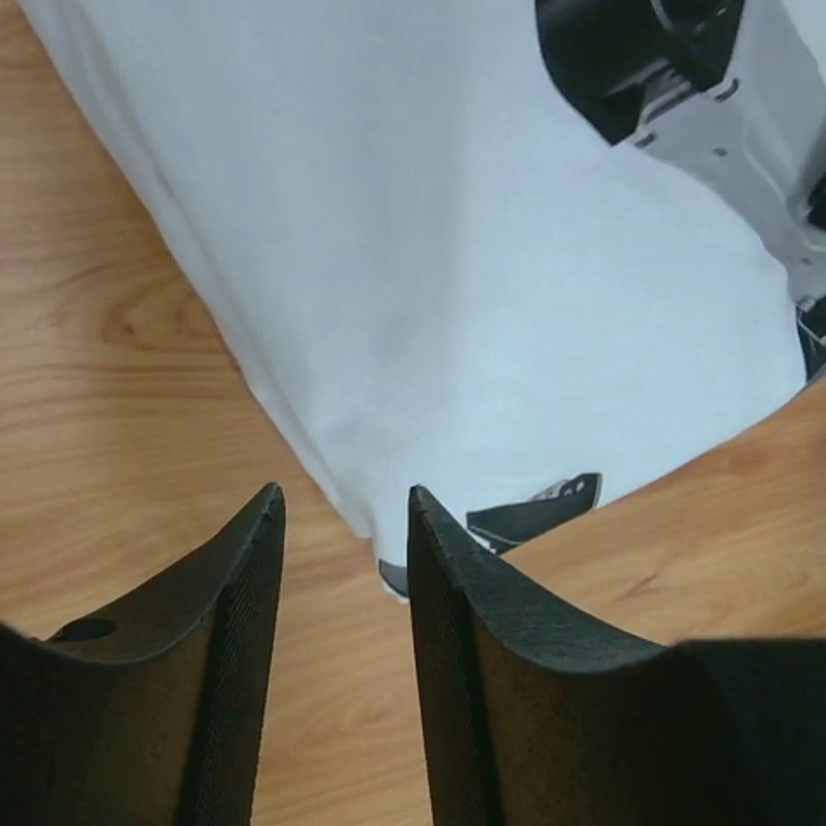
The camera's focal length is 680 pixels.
[request] Right or left: which way to slide the gripper toward the white cloth at (482, 305)?
[reply] Right, that's it.
[request] how far forward must the claw go to be level with the white cloth at (482, 305)
[reply] The white cloth at (482, 305): 62 mm.
